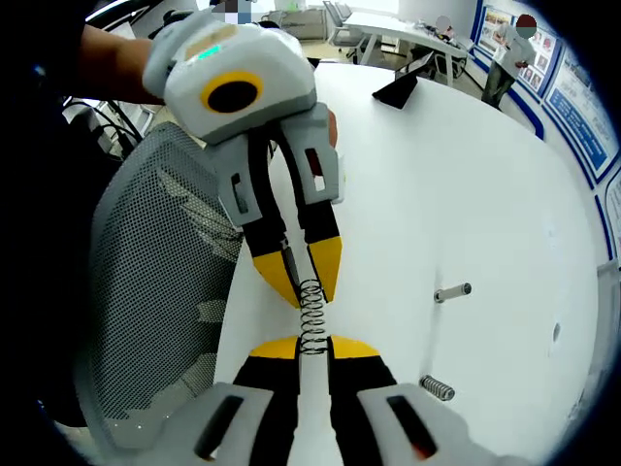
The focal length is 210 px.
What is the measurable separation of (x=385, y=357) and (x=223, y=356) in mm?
181

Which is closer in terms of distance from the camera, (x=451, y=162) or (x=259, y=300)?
(x=259, y=300)

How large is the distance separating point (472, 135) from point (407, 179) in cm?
25.9

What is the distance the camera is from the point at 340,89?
0.367 m

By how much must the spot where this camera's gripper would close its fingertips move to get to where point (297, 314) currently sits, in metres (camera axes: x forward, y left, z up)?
(0.083, 0.022, -0.018)

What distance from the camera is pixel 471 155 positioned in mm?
280

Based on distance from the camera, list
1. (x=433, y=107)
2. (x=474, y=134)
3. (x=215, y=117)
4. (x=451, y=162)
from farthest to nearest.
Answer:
(x=433, y=107), (x=474, y=134), (x=451, y=162), (x=215, y=117)

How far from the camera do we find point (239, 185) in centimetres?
12.2

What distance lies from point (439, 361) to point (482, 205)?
0.242 m

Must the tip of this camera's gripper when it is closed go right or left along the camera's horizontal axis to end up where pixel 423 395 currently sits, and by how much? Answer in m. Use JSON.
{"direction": "right", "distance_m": 0.031}

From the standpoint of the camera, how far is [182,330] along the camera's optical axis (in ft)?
0.635

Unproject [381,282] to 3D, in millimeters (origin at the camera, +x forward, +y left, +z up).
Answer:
(214, -75, -48)

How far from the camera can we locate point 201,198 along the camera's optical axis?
217 mm

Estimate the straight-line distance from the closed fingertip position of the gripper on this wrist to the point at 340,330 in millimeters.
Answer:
82

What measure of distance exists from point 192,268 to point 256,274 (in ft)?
0.268

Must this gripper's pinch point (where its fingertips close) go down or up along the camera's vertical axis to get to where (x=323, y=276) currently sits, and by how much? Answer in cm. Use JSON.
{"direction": "up", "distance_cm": 3.9}

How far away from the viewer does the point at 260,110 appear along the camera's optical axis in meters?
0.088

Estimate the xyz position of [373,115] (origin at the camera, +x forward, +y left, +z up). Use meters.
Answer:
(0.323, -0.111, 0.235)

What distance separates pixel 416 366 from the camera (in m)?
0.174

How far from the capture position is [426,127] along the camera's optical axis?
0.308m

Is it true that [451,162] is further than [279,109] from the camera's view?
Yes

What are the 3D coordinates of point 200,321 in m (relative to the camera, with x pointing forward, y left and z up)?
(0.218, 0.146, -0.106)

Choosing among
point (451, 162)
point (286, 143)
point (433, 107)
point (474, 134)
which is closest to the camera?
point (286, 143)

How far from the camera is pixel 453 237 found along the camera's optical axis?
226mm

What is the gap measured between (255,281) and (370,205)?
167 millimetres

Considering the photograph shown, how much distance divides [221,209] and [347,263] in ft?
0.566

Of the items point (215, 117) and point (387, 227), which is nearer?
point (215, 117)
